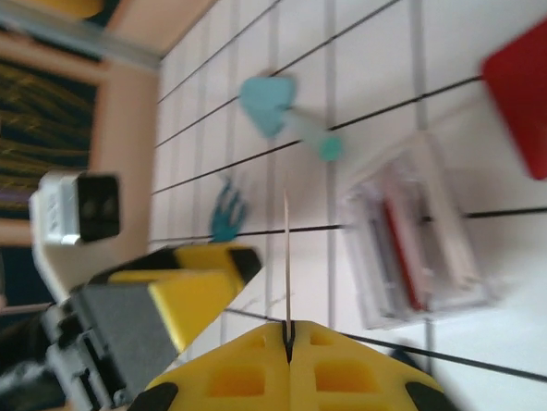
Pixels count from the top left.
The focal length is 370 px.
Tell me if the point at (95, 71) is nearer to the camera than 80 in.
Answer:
Yes.
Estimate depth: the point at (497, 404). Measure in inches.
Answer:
8.9 in.
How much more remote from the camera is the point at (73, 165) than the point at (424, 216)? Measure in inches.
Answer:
18.4 in.
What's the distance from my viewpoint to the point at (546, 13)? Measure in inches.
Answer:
9.1 in.
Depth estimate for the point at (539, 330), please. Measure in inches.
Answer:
8.4 in.
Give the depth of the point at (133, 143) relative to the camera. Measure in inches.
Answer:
32.4 in.
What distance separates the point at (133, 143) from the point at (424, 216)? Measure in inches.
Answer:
27.8 in.
